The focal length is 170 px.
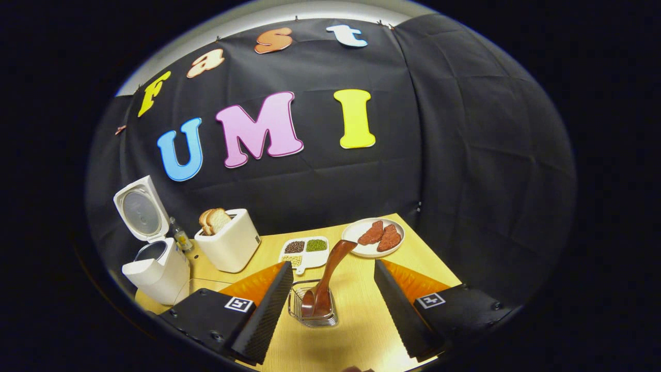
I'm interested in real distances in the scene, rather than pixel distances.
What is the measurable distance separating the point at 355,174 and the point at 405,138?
1.072 feet

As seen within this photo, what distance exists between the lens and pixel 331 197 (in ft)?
2.361

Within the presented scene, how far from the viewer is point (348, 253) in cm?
45.1

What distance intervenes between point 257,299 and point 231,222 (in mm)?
448

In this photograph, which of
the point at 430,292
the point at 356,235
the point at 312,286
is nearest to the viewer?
the point at 430,292

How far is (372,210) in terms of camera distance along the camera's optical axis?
2.564 feet

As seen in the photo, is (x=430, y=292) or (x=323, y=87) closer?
(x=430, y=292)

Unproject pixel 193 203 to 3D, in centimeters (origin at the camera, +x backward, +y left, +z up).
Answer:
(-59.3, 67.3, -7.5)

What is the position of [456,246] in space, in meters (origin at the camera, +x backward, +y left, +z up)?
(-0.596, -0.627, -0.319)

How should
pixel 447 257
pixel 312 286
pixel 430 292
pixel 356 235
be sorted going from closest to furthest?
pixel 430 292, pixel 312 286, pixel 356 235, pixel 447 257

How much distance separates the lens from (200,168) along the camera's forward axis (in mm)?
559

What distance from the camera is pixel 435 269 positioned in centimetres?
30.9

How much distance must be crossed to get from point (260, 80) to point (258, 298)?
2.593ft

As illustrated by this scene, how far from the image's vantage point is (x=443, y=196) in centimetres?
66.8

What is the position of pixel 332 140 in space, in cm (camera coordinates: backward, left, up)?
(-64.6, -0.4, 23.2)

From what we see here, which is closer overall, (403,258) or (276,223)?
(403,258)

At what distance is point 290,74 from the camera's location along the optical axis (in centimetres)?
52.1

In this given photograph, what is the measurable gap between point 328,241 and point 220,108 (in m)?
0.754

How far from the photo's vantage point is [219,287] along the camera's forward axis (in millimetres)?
321

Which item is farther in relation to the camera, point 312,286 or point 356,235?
point 356,235

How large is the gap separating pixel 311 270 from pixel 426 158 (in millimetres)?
767

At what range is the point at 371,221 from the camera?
58.0cm

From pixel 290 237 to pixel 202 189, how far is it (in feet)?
1.605
